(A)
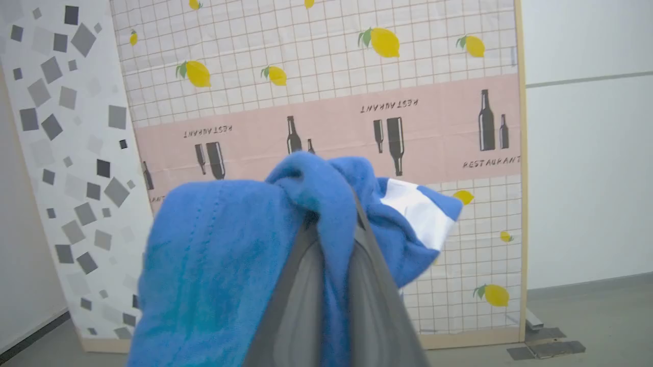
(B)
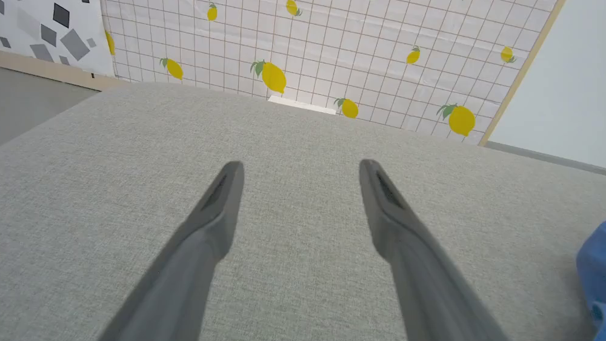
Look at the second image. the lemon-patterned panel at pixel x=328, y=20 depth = 791 mm
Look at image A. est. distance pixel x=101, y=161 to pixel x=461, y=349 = 1466 mm
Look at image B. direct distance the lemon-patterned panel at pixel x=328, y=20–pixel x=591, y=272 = 767 mm
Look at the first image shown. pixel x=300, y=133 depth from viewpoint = 797 mm
